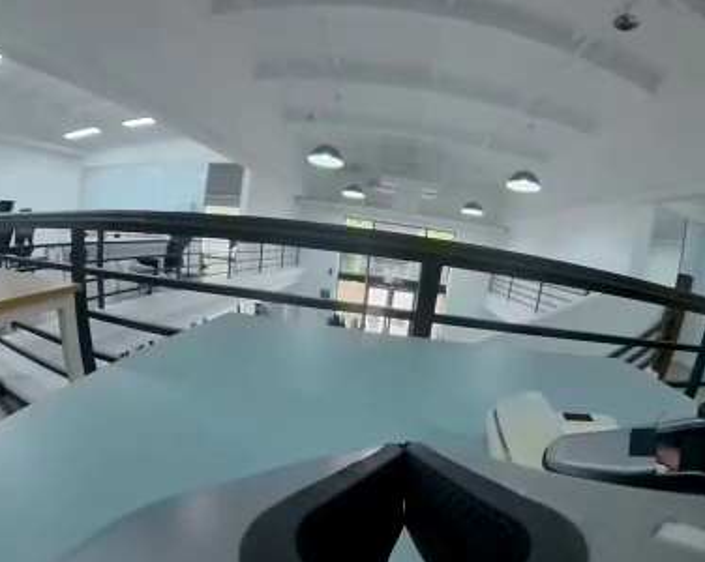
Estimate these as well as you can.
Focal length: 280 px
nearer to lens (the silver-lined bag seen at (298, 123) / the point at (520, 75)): not in view
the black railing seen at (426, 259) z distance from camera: 809 mm
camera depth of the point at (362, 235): 830 mm
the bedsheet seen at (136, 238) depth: no bedsheet in view
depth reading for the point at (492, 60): 3003 mm
